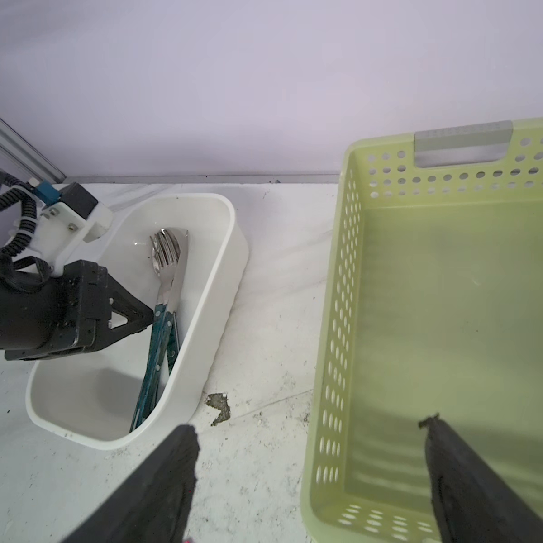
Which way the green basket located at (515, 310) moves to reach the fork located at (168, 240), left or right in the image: left.
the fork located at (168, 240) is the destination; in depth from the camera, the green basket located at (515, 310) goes farther
